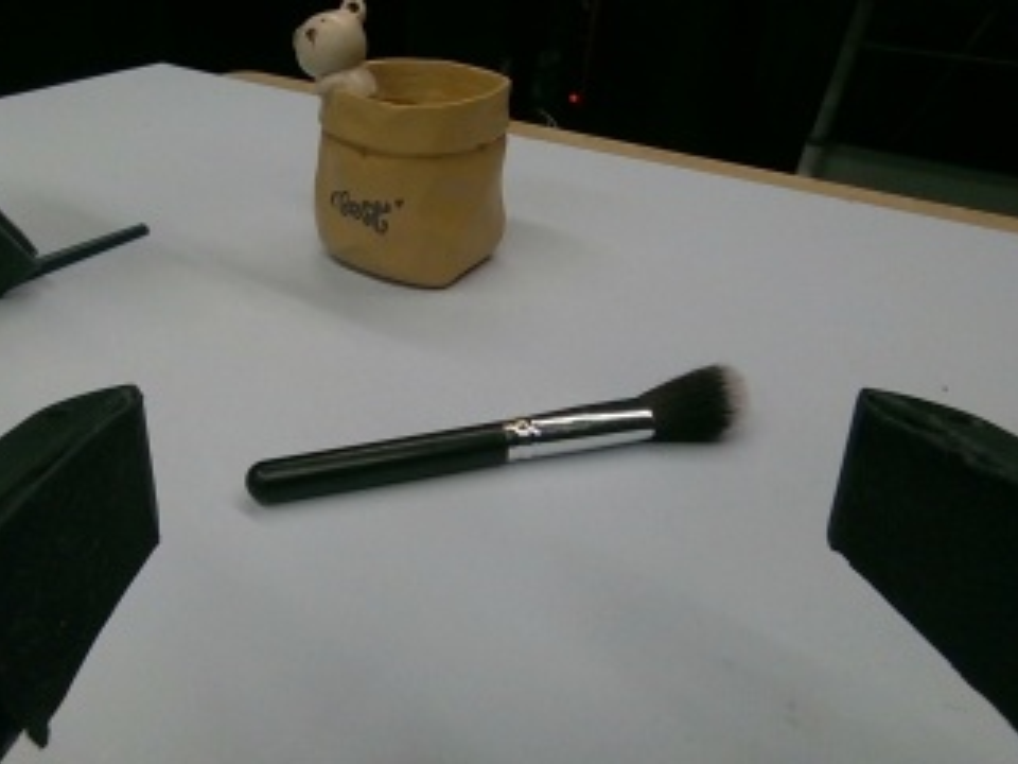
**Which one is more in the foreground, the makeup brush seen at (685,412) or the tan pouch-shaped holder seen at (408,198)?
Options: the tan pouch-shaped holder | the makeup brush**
the makeup brush

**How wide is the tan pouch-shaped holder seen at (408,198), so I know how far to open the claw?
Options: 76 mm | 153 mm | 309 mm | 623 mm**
76 mm

